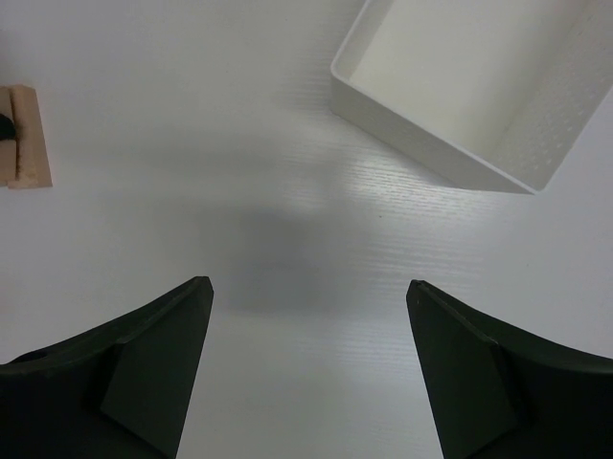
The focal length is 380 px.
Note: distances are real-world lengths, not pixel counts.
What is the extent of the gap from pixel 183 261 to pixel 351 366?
0.516 feet

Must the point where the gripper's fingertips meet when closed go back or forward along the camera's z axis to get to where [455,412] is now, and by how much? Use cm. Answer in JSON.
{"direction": "back", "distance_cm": 5.0}

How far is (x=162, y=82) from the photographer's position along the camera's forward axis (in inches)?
10.90

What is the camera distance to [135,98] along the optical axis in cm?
28.0

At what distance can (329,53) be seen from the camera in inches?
10.57

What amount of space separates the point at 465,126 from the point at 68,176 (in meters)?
0.303

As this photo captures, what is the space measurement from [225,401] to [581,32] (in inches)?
14.55

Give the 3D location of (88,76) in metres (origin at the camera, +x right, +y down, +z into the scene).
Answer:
(-0.168, -0.118, 0.279)

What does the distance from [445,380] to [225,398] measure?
0.251 meters

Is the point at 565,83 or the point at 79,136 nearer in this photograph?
the point at 565,83

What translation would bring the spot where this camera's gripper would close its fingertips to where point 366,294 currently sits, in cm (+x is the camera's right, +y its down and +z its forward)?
(4.4, 2.5, 14.4)

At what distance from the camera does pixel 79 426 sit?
66 millimetres

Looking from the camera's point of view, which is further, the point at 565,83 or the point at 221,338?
the point at 221,338

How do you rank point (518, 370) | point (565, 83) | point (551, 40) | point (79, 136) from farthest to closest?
point (79, 136)
point (551, 40)
point (565, 83)
point (518, 370)

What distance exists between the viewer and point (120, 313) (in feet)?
0.999

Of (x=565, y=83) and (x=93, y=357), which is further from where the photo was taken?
(x=565, y=83)

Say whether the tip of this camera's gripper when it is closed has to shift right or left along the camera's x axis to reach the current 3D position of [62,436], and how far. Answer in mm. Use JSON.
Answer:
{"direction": "left", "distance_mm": 40}

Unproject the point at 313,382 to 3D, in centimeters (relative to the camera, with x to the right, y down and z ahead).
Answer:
(0.0, 12.0, 30.5)

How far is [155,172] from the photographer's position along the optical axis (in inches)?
11.29

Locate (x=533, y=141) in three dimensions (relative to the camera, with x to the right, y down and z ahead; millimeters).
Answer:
(129, -55, 219)

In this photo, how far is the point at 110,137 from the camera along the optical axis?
0.284 m

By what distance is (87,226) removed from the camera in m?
0.295

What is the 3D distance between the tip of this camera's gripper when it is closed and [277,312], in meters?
0.156

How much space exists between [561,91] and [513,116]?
0.049m

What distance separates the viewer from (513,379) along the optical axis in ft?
0.231

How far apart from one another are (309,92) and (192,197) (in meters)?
0.118

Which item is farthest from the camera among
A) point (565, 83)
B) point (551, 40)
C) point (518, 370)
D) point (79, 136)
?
point (79, 136)
